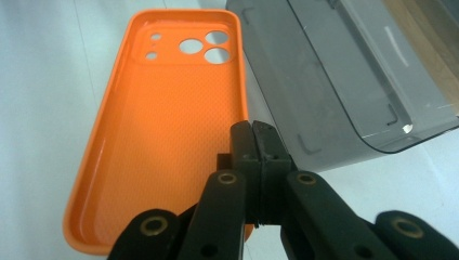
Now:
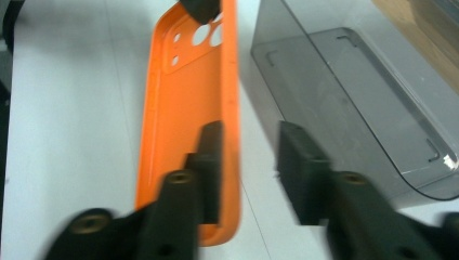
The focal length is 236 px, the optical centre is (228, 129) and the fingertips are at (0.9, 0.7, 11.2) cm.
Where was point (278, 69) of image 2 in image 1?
[254, 28]
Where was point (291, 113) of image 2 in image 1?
[266, 78]
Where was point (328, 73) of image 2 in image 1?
[304, 39]
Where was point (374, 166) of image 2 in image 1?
[340, 132]
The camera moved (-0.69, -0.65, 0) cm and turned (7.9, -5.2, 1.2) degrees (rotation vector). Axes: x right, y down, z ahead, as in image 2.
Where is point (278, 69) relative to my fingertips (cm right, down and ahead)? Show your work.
Match in image 1: (254, 28)
Lens distortion: small
With the camera's turn undone = (254, 28) rotated by (-7.9, 5.2, -1.2) degrees = (272, 63)
Parallax in x = 272 − 278 = -6 px, too small to triangulate
Depth ≈ 23.8 cm
Right of the camera = (x − centre x) × depth / focal length = (278 − 228) × 23.8 / 236 = 5.0 cm
Down from the camera = (y − centre y) × depth / focal length = (69 − 129) × 23.8 / 236 = -6.1 cm
From the fingertips = (right, down, depth) − fingertips = (5.0, -6.1, 23.8) − (0.9, 0.7, 11.2) = (4.1, -6.8, 12.6) cm
Between the fingers? no
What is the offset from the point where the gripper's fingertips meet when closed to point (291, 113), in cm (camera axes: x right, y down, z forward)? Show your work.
Match in image 1: (266, 78)
Lens distortion: small
With the camera's turn undone = (266, 78) rotated by (-7.9, 5.2, -1.2) degrees = (287, 110)
Parallax in x = 287 − 291 = -4 px, too small to triangulate
Depth ≈ 23.9 cm
Right of the camera = (x − centre x) × depth / focal length = (291 − 228) × 23.9 / 236 = 6.4 cm
Down from the camera = (y − centre y) × depth / focal length = (113 − 129) × 23.9 / 236 = -1.6 cm
From the fingertips = (right, down, depth) − fingertips = (6.4, -1.6, 23.9) − (0.9, 0.7, 11.2) = (5.5, -2.3, 12.7) cm
Between the fingers? no
